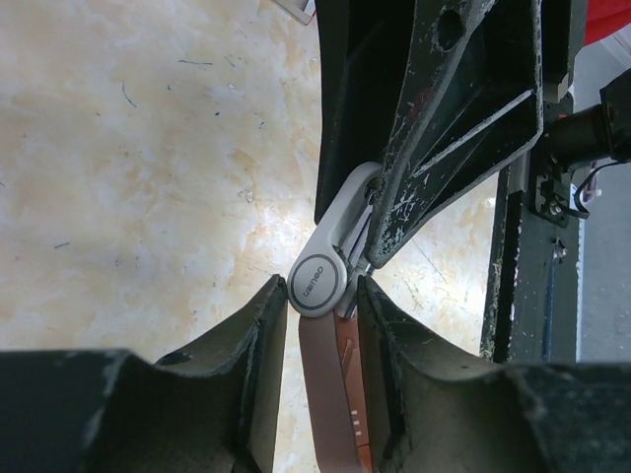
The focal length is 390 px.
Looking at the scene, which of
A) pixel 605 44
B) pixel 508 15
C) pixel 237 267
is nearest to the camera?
pixel 508 15

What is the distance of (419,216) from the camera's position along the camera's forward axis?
0.143m

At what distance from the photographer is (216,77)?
27.9 centimetres

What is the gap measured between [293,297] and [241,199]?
0.151 m

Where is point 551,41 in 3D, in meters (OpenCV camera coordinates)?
(0.075, -0.064, 0.124)

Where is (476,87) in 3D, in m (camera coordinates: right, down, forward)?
(0.053, -0.051, 0.129)

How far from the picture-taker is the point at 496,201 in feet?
1.392

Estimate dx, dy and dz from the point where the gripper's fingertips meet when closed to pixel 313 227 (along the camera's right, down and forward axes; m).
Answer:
(-0.007, -0.027, 0.153)

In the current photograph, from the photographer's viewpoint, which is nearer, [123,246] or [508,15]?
[508,15]

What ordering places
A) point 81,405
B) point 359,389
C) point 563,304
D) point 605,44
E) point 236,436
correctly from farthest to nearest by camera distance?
1. point 605,44
2. point 563,304
3. point 359,389
4. point 236,436
5. point 81,405

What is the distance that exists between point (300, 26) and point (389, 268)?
22.0cm

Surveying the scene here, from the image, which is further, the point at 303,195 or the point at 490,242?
the point at 490,242

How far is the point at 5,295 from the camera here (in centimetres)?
20.2

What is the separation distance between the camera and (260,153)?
0.947ft

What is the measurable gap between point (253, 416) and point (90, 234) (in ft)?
0.656

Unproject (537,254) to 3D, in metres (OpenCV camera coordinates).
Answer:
(0.251, 0.020, 0.442)

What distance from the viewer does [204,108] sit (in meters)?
0.272

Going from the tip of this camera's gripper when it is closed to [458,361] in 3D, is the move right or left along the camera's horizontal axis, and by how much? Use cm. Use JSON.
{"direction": "right", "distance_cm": 2.4}

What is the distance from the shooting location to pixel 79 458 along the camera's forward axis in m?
0.029

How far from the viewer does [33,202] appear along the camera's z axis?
213mm

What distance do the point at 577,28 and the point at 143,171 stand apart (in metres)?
0.232

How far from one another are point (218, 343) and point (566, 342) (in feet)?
1.571

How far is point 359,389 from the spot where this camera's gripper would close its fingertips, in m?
0.040

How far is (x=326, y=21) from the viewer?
0.130m

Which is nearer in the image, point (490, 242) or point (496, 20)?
point (496, 20)

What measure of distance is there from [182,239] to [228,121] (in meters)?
0.093

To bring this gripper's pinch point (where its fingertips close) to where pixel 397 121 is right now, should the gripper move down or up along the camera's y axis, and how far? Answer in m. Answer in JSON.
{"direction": "up", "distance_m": 0.054}
